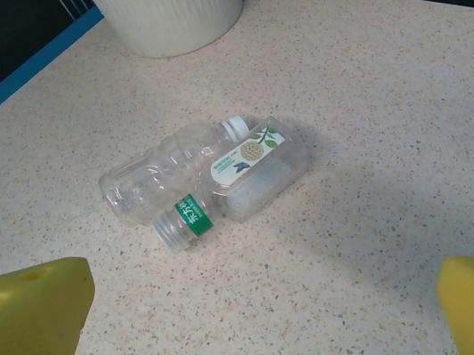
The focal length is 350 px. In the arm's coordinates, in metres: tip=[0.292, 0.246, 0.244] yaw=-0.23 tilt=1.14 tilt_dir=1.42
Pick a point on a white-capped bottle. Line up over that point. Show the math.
White-capped bottle: at (139, 188)
Going straight down, the gripper lands: below the image
Error right in the image ≈ -0.150 m
Error up in the image ≈ 0.146 m
Image right, in the arm's axes = (cos(yaw), sin(yaw)) = (cos(-0.23), sin(-0.23)) = (0.974, -0.228)
Image up, in the arm's axes = (-sin(yaw), cos(yaw)) = (0.228, 0.974)
Move = error right · image right + error up · image up = -0.150 · (0.974, -0.228) + 0.146 · (0.228, 0.974) = (-0.113, 0.176) m
Target = tip + move = (0.292, 0.246) + (-0.113, 0.176) = (0.179, 0.422) m
Length of the move = √((-0.113)² + 0.176²) = 0.209 m
Lined up already (within 0.02 m)? 0.209 ≥ 0.02, so no
